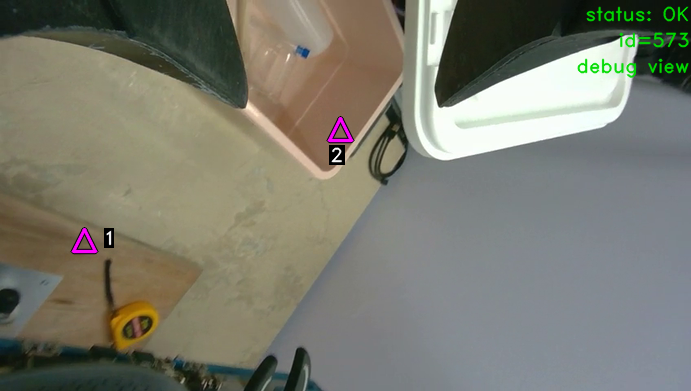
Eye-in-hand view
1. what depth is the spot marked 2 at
~0.485 m.
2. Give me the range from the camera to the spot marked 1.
~0.406 m.
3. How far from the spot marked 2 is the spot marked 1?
~0.338 m.
